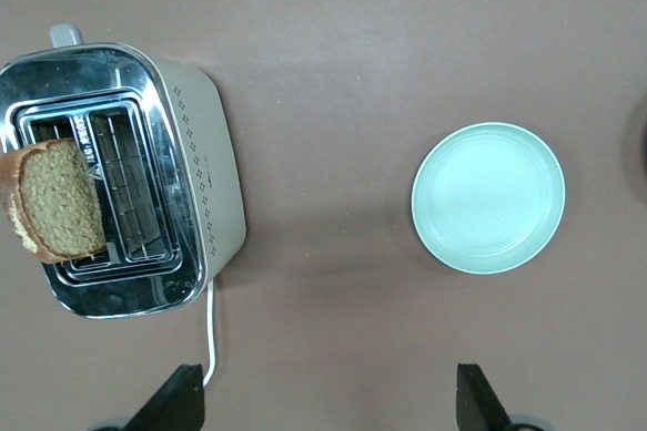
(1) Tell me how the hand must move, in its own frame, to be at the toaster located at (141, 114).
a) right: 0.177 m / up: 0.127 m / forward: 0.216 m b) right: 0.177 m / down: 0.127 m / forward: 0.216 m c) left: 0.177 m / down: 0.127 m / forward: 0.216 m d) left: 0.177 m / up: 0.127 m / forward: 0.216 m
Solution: d)
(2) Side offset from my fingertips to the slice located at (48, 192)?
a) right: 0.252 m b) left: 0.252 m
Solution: b)
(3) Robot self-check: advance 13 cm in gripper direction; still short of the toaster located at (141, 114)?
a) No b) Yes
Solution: b)
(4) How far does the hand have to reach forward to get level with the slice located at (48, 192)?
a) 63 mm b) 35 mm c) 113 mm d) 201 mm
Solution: d)
